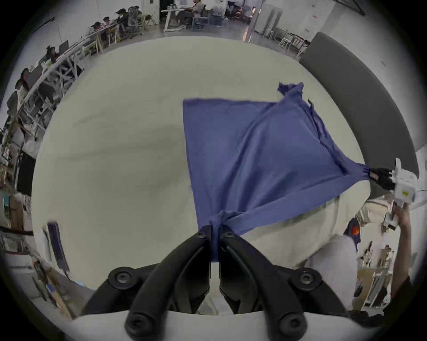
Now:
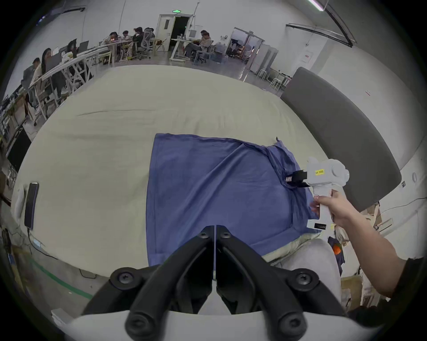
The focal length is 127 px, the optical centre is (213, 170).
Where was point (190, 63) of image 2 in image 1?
[188, 30]
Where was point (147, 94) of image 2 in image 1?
[150, 75]
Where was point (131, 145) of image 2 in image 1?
[148, 152]
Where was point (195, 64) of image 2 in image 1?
[193, 31]
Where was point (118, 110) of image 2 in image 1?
[119, 104]
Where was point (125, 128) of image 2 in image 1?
[135, 128]
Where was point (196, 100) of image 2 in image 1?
[214, 74]
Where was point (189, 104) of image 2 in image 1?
[207, 80]
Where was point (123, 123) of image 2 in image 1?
[130, 122]
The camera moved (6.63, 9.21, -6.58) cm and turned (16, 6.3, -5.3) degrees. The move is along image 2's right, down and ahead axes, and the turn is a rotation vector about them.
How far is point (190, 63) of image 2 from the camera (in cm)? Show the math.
Same point in image 1: (188, 30)
Lens distortion: too large to triangulate
Depth by eye ≈ 302.5 cm
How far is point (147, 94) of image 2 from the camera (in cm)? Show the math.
Same point in image 1: (150, 75)
Lens distortion: too large to triangulate
Depth by eye ≈ 49.6 cm
